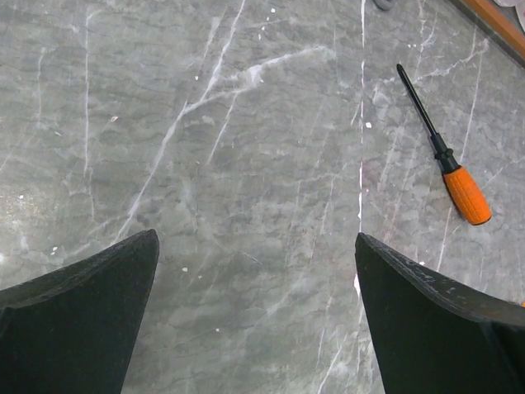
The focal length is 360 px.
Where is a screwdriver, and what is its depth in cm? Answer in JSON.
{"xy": [464, 191], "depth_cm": 36.4}
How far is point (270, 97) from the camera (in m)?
0.27
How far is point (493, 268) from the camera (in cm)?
41.4
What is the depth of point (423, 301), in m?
0.08
